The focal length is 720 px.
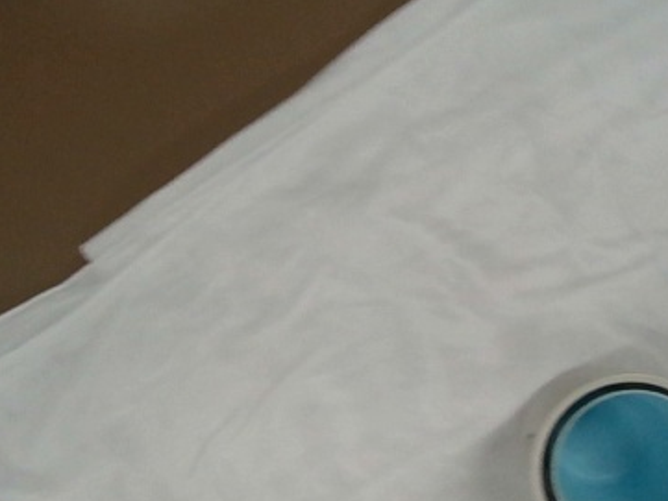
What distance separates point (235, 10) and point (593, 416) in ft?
1.06

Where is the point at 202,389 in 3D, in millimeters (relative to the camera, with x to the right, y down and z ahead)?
(-80, 85, 435)

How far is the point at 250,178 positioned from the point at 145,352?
0.12 metres

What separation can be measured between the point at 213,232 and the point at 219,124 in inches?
2.68

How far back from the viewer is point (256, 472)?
0.43 meters

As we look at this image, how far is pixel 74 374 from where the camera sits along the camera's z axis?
44.6 cm

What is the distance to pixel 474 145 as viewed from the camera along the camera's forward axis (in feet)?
1.42

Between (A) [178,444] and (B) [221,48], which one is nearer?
(A) [178,444]

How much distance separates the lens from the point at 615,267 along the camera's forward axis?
41.5 cm

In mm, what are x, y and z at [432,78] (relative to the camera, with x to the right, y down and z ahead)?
(60, -103, 442)

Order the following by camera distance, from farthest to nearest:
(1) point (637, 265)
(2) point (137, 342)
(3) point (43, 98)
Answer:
(3) point (43, 98) → (2) point (137, 342) → (1) point (637, 265)

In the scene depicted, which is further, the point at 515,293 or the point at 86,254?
the point at 86,254

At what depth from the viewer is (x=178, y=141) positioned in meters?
0.46

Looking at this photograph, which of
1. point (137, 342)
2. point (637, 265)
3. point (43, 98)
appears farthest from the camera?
point (43, 98)

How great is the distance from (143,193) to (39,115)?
8.5cm

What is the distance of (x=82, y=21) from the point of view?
47.8cm

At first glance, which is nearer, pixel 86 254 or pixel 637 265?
pixel 637 265

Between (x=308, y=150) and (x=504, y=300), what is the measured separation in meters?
0.15

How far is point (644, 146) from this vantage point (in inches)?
16.60

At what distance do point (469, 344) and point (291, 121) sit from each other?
173mm

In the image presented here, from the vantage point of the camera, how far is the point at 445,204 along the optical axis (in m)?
0.43

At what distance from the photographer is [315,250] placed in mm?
436

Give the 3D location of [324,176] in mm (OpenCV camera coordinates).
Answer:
(-5, -44, 442)
